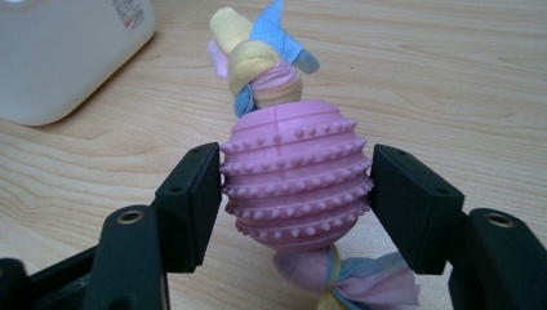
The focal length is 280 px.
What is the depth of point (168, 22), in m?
0.313
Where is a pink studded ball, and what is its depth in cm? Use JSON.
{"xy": [297, 164], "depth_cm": 8.1}
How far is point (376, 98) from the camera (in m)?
0.214
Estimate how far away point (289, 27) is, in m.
0.281
